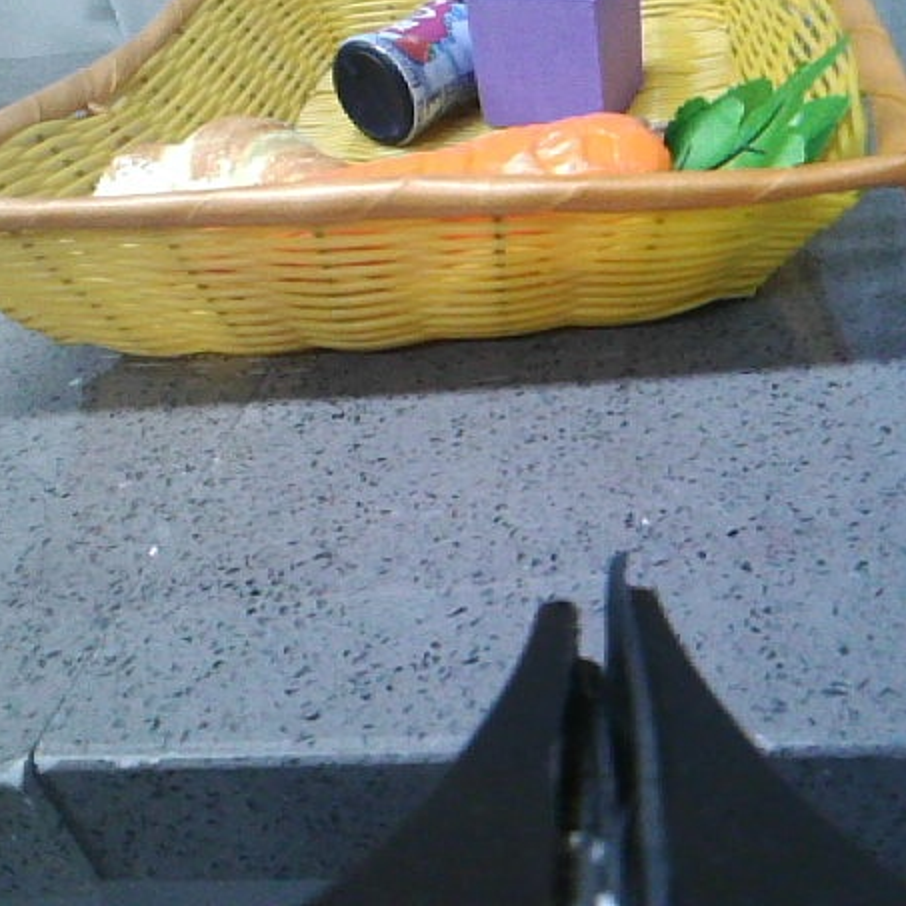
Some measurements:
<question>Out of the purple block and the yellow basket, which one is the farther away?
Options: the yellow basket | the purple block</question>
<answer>the purple block</answer>
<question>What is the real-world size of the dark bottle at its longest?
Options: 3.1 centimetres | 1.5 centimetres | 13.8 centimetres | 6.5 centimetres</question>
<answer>6.5 centimetres</answer>
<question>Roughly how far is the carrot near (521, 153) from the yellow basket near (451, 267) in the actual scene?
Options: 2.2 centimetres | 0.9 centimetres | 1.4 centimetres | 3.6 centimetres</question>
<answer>3.6 centimetres</answer>
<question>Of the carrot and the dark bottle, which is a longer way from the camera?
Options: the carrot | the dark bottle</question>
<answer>the dark bottle</answer>
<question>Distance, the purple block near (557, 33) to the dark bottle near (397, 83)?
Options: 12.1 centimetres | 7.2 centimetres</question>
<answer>7.2 centimetres</answer>
